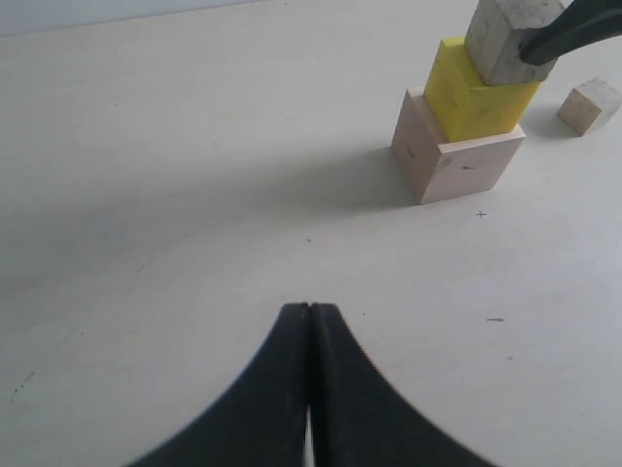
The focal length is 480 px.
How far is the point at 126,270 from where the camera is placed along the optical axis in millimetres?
418

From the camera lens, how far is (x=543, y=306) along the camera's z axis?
16.19 inches

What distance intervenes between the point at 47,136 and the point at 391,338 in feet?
1.304

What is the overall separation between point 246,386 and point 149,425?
31.9cm

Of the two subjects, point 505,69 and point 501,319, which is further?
point 501,319

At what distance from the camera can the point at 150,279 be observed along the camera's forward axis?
0.414 meters

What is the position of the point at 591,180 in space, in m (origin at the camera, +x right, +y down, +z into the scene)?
(0.285, -0.032, 0.489)

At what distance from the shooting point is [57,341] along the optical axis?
1.260 feet

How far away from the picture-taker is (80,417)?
1.160 ft

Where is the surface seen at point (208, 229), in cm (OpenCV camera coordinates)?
(-9.4, 1.6, 44.4)

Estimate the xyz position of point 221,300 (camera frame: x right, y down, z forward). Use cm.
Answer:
(-7.5, 7.5, 40.6)

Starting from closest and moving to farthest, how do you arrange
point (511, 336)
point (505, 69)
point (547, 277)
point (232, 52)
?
point (505, 69) → point (511, 336) → point (547, 277) → point (232, 52)

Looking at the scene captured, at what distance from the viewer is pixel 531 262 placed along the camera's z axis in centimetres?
43.5

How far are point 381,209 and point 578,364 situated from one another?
8.07 inches

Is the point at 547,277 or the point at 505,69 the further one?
the point at 547,277

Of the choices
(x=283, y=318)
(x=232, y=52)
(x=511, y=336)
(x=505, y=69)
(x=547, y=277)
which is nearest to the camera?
(x=283, y=318)

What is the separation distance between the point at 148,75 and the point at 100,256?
234 millimetres

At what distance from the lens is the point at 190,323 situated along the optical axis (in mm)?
394

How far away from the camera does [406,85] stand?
0.558 meters

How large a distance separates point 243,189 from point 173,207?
68mm

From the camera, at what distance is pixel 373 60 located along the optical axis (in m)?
0.580

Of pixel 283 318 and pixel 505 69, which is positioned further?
pixel 505 69

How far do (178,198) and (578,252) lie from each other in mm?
376
